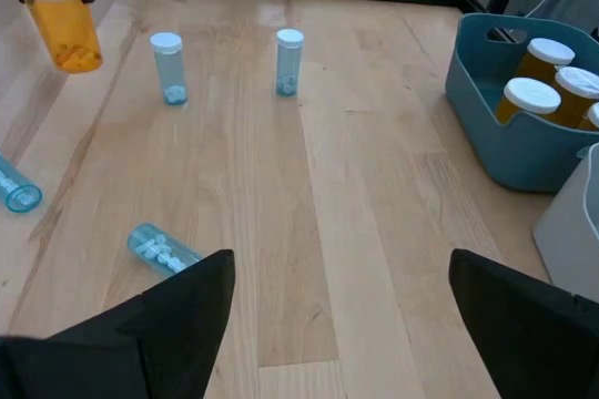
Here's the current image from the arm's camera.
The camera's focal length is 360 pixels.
Q: From the camera's view, if a tape measure were pulled out from the gripper to reach the blue bottle @ (165, 40), which way would it extend, right or left?
A: left
Q: If the camera image is displayed rotated a half-turn, which side, right or left, would the orange bottle @ (62, 16) be on relative to the blue bottle @ (165, 40)?
A: right
Q: Would you need to add to the teal bin @ (530, 150)'s x-coordinate to reach the centre's x?
A: no
